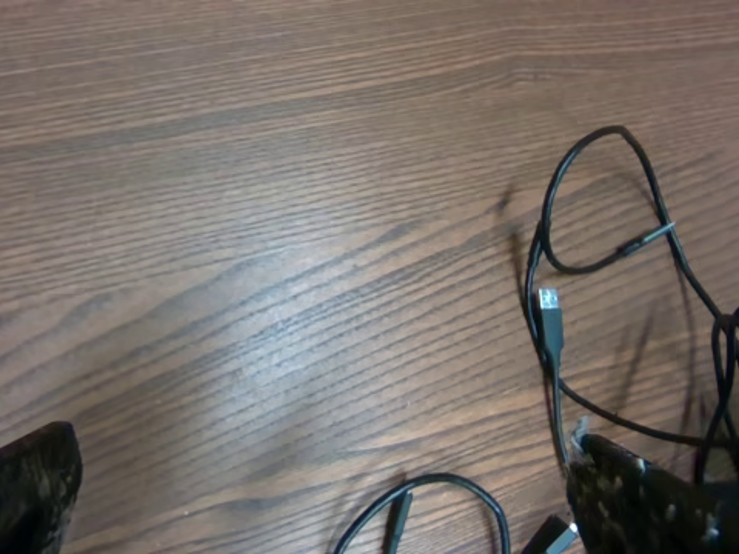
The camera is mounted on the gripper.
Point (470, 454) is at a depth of 30.4 cm.
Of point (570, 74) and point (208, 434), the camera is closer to point (208, 434).
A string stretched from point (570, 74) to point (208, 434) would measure 35.1 cm.
